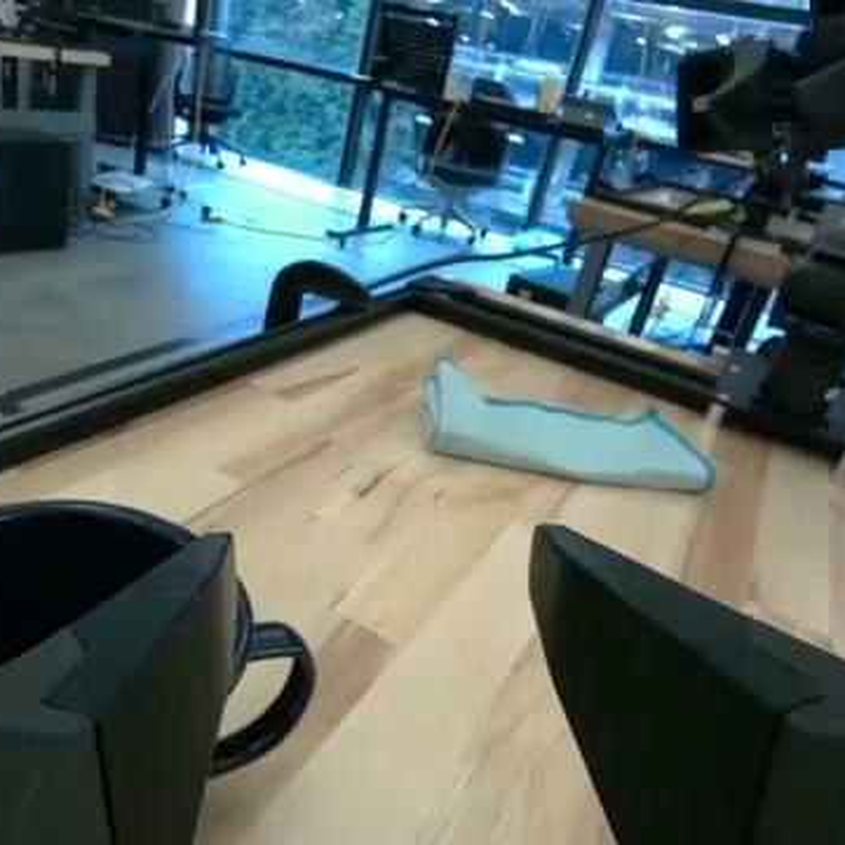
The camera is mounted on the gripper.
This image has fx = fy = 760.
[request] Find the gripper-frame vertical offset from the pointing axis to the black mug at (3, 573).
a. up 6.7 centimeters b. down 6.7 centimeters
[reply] b
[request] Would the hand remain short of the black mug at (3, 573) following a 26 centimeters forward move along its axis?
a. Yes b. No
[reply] b
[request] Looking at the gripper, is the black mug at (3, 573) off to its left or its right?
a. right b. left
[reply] b
